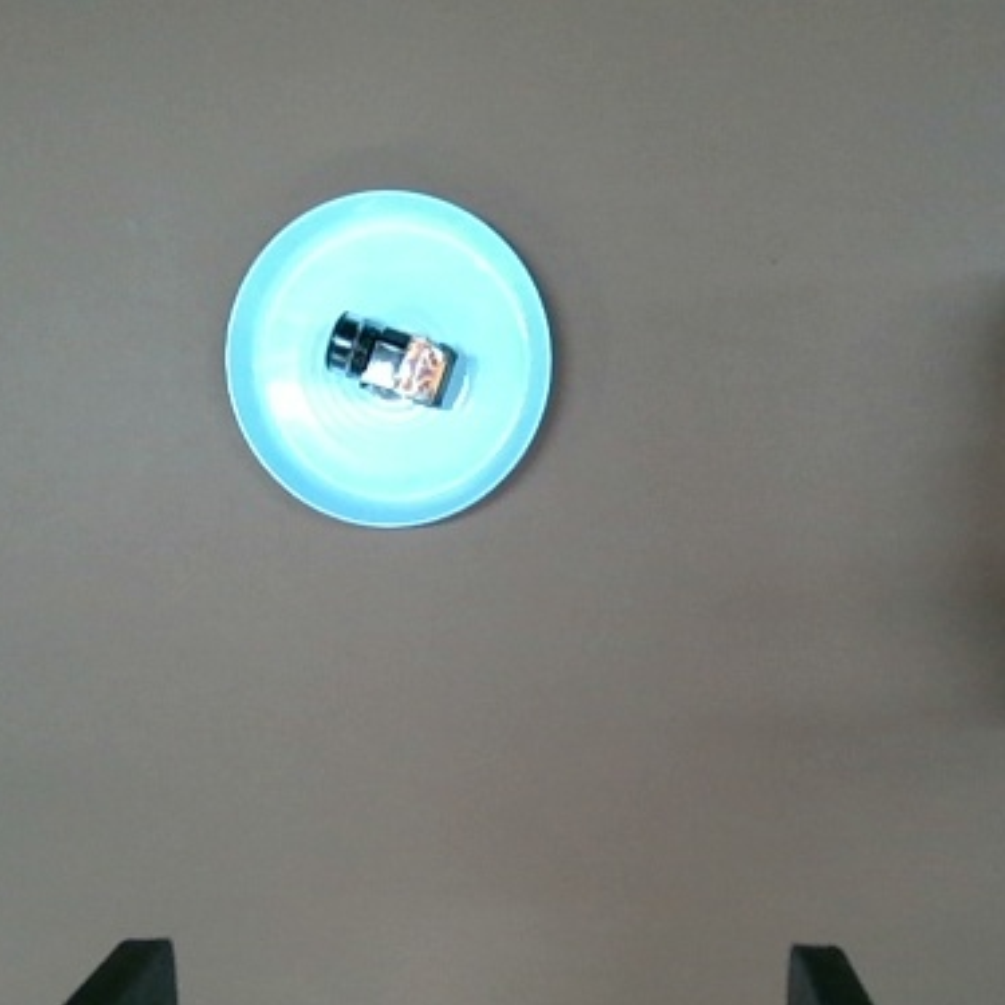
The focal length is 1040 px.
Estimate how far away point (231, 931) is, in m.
0.658
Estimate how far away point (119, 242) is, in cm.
60.2
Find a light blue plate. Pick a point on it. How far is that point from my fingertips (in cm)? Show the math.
Where the fingertips would meet: pixel (481, 1001), depth: about 16.4 cm
Light blue plate: pixel (406, 261), depth: about 58.6 cm
Forward = object depth - fingertip depth = 58.6 - 16.4 = 42.2 cm
Right of the fingertips: about -6.9 cm
Down from the fingertips: about -25.9 cm
Total distance = sqrt(forward^2 + right^2 + down^2) = sqrt(42.2^2 + (-6.9)^2 + (-25.9)^2) = 50.0 cm
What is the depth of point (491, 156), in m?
0.582
